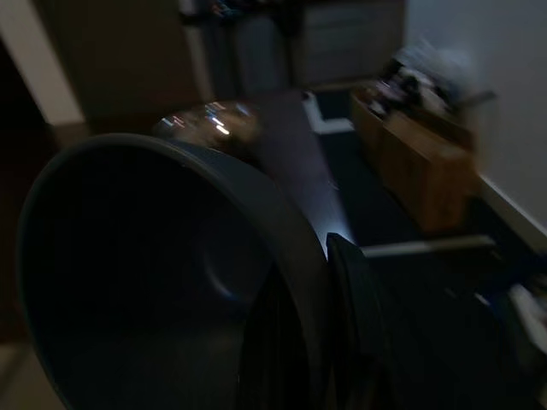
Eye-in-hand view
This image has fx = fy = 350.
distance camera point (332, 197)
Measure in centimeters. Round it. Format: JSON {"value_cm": 44}
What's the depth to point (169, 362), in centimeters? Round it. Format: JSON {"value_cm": 13}
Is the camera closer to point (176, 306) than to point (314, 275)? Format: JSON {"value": false}
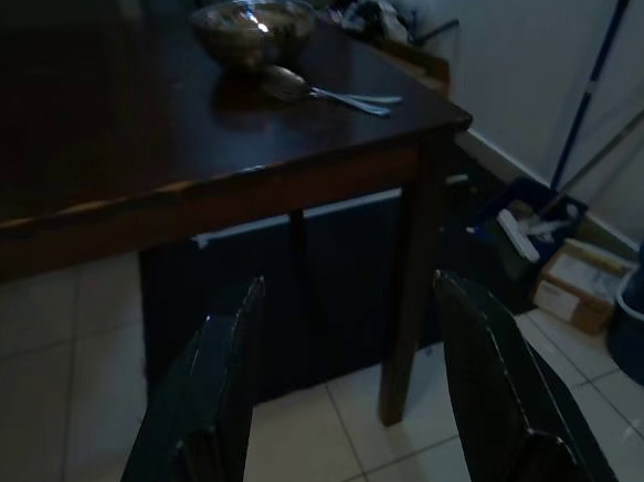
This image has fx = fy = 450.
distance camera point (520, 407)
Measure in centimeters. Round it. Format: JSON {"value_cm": 7}
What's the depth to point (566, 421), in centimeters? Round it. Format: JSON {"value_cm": 7}
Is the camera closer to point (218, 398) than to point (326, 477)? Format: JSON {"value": true}
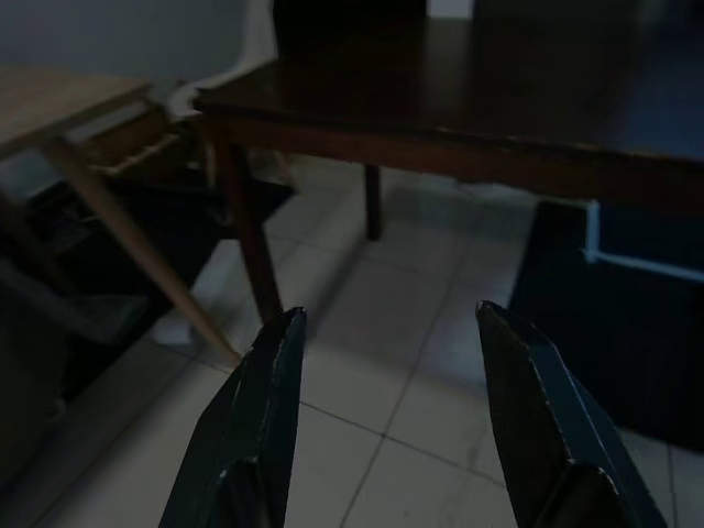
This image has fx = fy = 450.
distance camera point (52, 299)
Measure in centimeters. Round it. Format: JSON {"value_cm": 92}
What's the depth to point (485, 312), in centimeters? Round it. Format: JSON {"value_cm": 11}
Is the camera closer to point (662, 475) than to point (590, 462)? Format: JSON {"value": false}
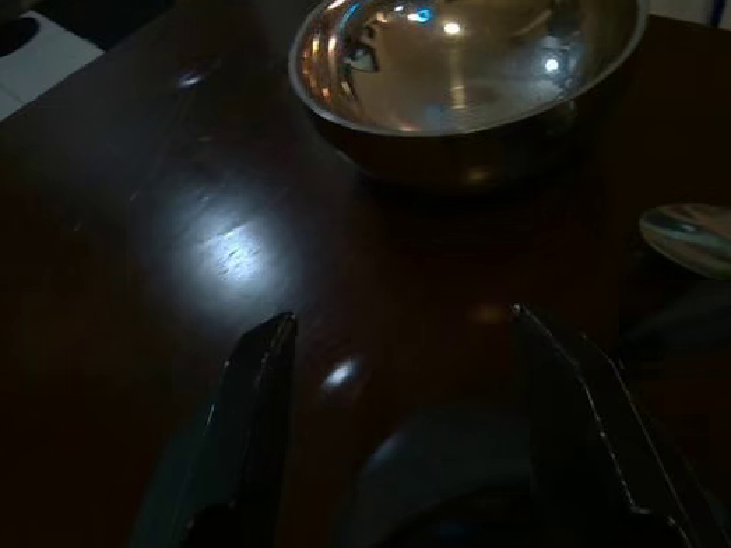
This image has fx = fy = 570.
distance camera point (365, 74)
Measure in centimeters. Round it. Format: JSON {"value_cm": 29}
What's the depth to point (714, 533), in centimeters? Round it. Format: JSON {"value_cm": 6}
